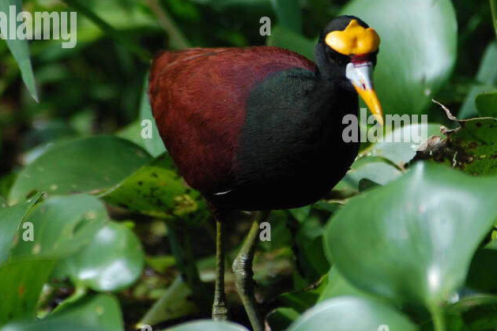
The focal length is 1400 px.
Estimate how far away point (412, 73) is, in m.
0.76
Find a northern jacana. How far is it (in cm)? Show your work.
Position in the image: (264, 129)
Endpoints: (214, 317), (344, 16)
Apparent size = √((344 − 214)² + (317 − 16)²) = 328 px
True size ≈ 16.0 cm
Depth = focal length × true size / apparent size = 1400 × 16.0 / 328 = 68.3 cm
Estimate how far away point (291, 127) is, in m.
0.67
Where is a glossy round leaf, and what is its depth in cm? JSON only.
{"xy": [418, 231], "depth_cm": 57.1}
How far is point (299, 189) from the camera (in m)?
0.68
